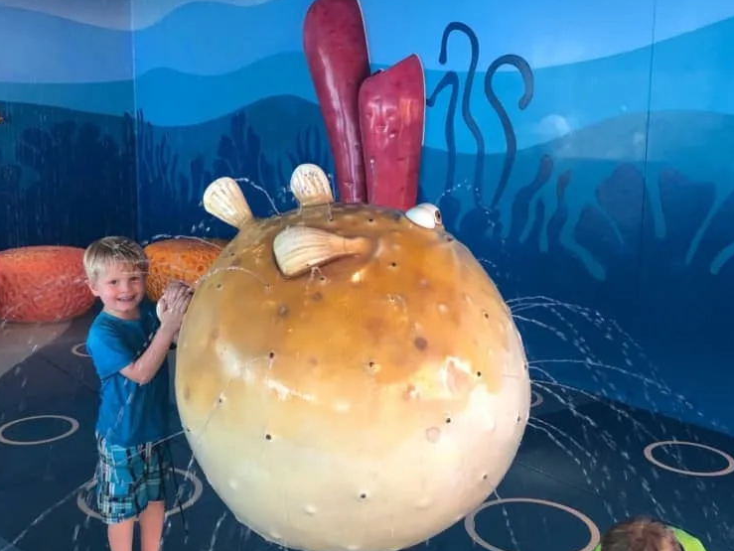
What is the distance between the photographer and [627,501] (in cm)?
299

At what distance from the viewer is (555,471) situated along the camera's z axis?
10.7 ft

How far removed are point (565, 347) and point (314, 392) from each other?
11.0 feet

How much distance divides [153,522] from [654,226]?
252 centimetres

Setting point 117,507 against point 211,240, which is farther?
point 211,240

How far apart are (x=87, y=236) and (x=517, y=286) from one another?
4178mm

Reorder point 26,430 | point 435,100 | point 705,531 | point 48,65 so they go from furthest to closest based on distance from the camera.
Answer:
1. point 48,65
2. point 435,100
3. point 26,430
4. point 705,531

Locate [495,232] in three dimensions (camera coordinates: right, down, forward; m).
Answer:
(0.67, -0.22, 4.41)

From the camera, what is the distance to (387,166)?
1.43 meters

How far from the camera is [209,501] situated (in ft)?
9.61

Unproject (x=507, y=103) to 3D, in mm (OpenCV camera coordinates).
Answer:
(704, -866, 4226)

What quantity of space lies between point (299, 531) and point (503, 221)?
131 inches

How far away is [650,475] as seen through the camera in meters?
3.22

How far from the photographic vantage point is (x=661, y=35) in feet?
11.9

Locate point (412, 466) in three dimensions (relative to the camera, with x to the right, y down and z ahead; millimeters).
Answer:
(59, 249, 1114)

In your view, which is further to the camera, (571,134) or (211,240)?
(211,240)

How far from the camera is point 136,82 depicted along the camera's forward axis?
716 centimetres

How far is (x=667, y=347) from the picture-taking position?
12.6 ft

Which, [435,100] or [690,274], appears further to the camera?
[435,100]

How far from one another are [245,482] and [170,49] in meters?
6.14

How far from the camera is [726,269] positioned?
141 inches

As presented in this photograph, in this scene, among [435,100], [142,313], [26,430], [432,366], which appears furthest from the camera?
[435,100]

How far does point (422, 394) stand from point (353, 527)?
0.71ft
